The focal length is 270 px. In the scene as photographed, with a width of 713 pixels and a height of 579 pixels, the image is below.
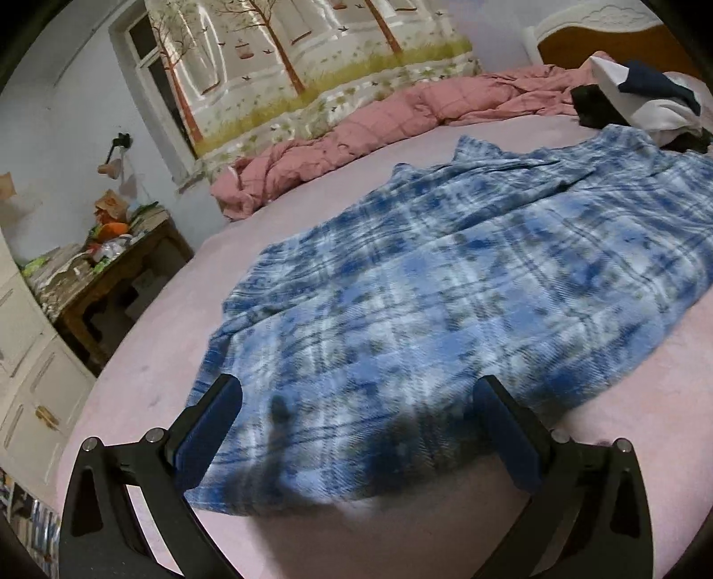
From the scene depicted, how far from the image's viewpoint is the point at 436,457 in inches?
3.60

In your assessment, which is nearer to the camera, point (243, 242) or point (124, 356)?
point (124, 356)

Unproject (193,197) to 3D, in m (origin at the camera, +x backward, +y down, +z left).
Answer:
(-1.329, -0.578, 0.938)

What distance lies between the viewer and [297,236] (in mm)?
385

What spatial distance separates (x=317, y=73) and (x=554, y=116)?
1016mm

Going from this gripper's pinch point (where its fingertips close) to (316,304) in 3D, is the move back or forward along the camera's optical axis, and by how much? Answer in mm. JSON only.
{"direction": "forward", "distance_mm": 51}

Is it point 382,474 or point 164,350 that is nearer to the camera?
point 382,474

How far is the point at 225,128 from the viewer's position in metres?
1.04

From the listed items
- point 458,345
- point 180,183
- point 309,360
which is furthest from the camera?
point 180,183

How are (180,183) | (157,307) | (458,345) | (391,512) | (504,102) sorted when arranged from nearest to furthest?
(391,512) < (458,345) < (157,307) < (504,102) < (180,183)

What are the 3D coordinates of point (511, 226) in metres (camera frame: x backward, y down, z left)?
(-0.158, -0.047, -0.105)

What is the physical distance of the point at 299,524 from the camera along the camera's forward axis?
89 millimetres

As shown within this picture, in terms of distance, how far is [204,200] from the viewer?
4.427 ft

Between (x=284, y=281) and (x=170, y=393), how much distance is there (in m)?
0.17

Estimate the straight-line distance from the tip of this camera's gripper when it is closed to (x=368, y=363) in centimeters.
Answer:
0.9

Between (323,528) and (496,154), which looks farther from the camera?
(496,154)

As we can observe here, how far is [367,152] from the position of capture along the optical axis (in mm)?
927

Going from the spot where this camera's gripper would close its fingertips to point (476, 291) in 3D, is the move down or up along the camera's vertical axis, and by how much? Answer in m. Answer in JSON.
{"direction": "up", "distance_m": 0.038}

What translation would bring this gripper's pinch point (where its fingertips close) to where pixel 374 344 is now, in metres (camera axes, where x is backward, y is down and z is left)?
(-0.011, -0.010, -0.010)

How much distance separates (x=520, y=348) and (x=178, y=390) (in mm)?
280

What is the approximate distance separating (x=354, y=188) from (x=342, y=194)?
3.1cm

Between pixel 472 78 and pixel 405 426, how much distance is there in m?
1.19

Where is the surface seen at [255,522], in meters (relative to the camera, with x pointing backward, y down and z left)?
(-0.094, 0.109, 0.048)

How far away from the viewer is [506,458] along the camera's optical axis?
6.7 centimetres

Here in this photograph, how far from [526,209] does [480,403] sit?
14.7 centimetres

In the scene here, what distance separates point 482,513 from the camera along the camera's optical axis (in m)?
0.07

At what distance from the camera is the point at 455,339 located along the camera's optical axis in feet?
0.41
